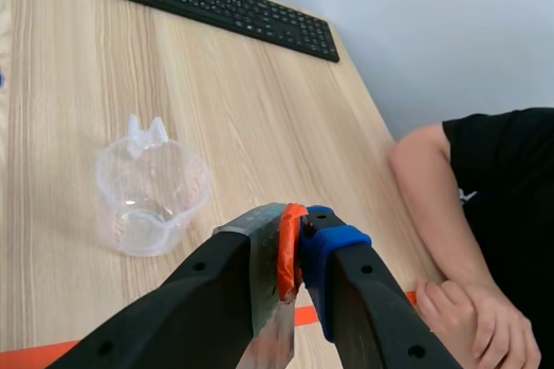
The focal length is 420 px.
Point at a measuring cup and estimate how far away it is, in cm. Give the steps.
Position in the image: (153, 184)
Edge pixels: (103, 239), (183, 145)
Size in pixels = sqrt((183 - 103)^2 + (239 - 145)^2) = 123 px
True size: about 11.7 cm
Depth = focal length * true size / size in pixels = 420 * 11.7 / 123 = 40.0 cm
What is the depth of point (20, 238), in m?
0.352
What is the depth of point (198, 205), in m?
0.356
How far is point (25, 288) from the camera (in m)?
0.333
